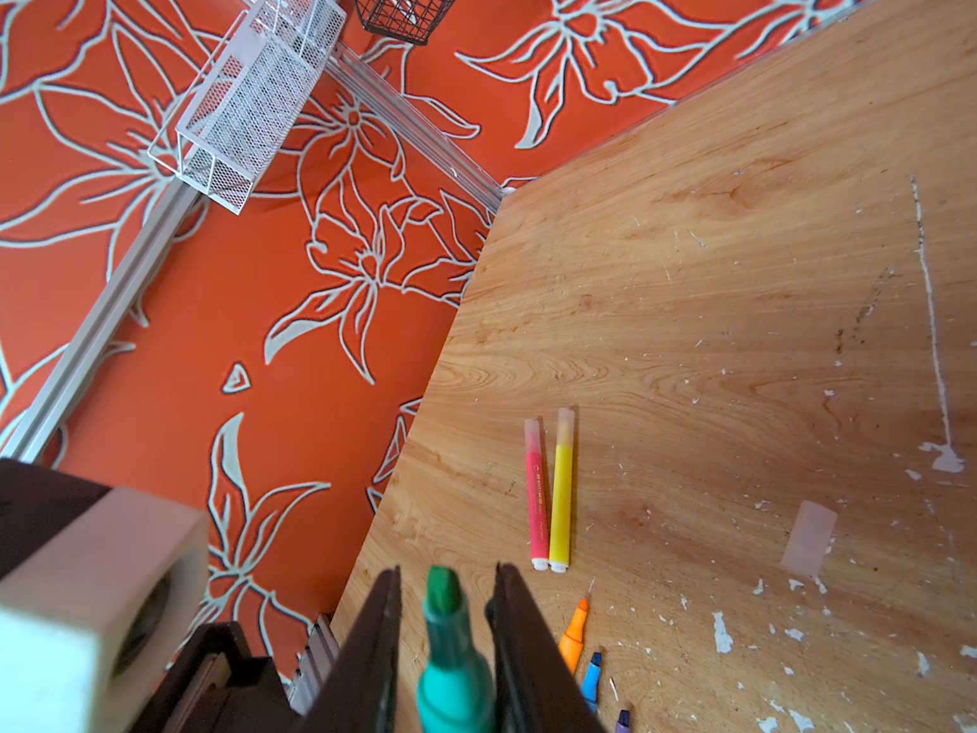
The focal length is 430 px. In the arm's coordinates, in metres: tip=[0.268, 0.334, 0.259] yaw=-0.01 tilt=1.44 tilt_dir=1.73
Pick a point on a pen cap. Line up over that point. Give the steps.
Pen cap: at (565, 412)
Spot straight below the gripper: below the picture
Gap right in the picture ≈ -0.094 m
Gap up in the picture ≈ 0.239 m
Picture right, in the arm's axes = (cos(yaw), sin(yaw)) = (cos(-0.01), sin(-0.01)) = (1.000, -0.010)
Picture up, in the arm's axes = (-sin(yaw), cos(yaw)) = (0.010, 1.000)
Move = gap right * picture right + gap up * picture up = -0.094 * (1.000, -0.010) + 0.239 * (0.010, 1.000) = (-0.092, 0.240) m
Target = tip + move = (0.268, 0.334) + (-0.092, 0.240) = (0.176, 0.574) m
Distance to move = sqrt((-0.092)^2 + 0.240^2) = 0.257 m
Already lined up (within 0.02 m)? 0.257 >= 0.02, so no
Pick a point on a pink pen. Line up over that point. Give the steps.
Pink pen: at (535, 489)
Spot straight below the gripper: below the picture
Gap right in the picture ≈ -0.146 m
Gap up in the picture ≈ 0.186 m
Picture right, in the arm's axes = (cos(yaw), sin(yaw)) = (cos(-0.01), sin(-0.01)) = (1.000, -0.010)
Picture up, in the arm's axes = (-sin(yaw), cos(yaw)) = (0.010, 1.000)
Move = gap right * picture right + gap up * picture up = -0.146 * (1.000, -0.010) + 0.186 * (0.010, 1.000) = (-0.144, 0.187) m
Target = tip + move = (0.268, 0.334) + (-0.144, 0.187) = (0.124, 0.521) m
Distance to move = sqrt((-0.144)^2 + 0.187^2) = 0.236 m
Already lined up (within 0.02 m)? 0.236 >= 0.02, so no
